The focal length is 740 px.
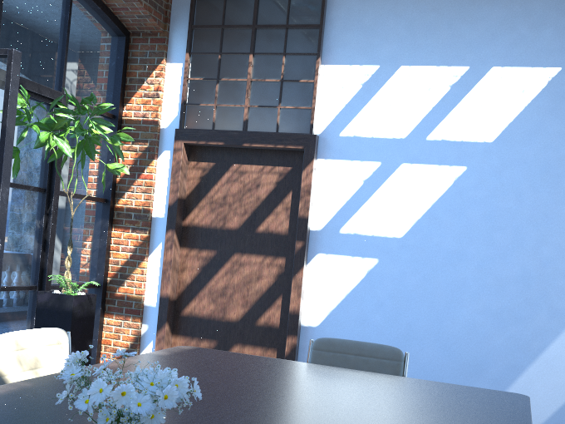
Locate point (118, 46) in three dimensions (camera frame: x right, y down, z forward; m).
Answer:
(-1.60, -1.60, 7.28)

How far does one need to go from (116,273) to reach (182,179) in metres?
1.14

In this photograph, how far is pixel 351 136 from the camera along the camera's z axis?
663 cm

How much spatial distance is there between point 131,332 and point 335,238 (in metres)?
2.21

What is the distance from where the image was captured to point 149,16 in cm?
697

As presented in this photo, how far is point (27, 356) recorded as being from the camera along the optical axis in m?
3.16

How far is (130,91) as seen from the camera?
23.9 ft

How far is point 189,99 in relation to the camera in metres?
7.09

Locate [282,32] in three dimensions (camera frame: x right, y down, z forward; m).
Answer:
(0.00, -1.63, 6.85)

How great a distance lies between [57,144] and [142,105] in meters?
1.86

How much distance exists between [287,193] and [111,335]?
7.33 feet

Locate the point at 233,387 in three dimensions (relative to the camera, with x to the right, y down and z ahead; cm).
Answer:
(-20, 71, 294)

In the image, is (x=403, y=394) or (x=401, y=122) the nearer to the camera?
(x=403, y=394)

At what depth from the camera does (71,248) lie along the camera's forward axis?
5784 mm

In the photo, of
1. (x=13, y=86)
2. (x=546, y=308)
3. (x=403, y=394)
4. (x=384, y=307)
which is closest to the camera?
(x=403, y=394)

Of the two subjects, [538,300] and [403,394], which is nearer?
[403,394]

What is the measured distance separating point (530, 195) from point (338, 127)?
1.75m

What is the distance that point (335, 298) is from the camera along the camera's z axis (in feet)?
21.5

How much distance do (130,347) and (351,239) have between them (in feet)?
7.91

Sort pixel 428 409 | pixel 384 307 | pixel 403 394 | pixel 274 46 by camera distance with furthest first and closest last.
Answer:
pixel 274 46 → pixel 384 307 → pixel 403 394 → pixel 428 409

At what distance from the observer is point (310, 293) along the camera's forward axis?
261 inches

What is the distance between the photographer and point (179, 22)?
23.8 ft

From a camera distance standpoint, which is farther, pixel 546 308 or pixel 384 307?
pixel 384 307
